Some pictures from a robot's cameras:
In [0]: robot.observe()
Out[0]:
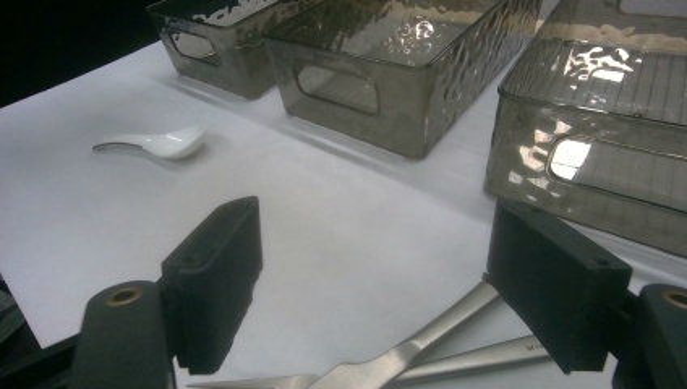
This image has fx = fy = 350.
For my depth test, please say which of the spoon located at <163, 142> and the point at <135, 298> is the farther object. the spoon located at <163, 142>
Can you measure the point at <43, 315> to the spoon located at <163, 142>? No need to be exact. 159 mm
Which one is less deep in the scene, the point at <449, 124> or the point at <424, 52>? the point at <449, 124>
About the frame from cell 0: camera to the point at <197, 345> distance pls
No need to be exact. 68 mm
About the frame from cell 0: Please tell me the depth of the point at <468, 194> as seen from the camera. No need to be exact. 241 mm
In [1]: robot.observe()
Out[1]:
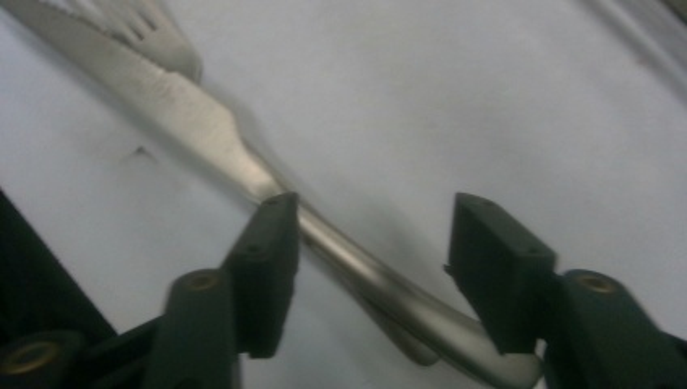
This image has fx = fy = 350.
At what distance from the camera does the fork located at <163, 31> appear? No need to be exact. 135 mm
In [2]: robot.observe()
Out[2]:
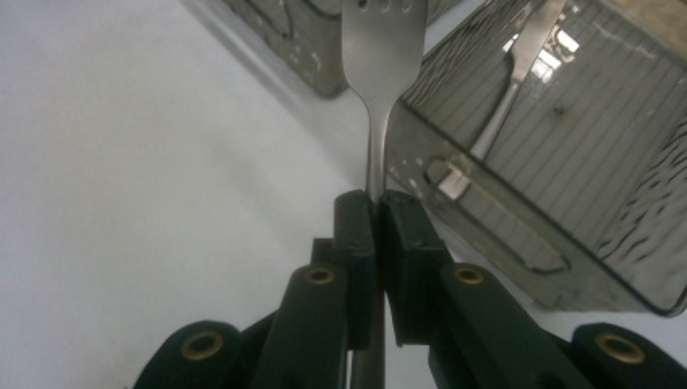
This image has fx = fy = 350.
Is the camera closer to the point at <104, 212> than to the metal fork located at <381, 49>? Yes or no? no
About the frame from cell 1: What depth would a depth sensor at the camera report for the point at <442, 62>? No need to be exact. 140 mm
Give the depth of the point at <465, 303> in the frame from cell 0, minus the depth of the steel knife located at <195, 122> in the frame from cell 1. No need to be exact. 52 mm
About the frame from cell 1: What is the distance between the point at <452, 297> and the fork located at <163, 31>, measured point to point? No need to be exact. 149 mm
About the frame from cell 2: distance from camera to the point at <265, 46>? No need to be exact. 259 mm
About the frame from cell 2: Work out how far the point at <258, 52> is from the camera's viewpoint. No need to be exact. 257 mm
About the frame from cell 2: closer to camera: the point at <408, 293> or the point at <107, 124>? the point at <408, 293>
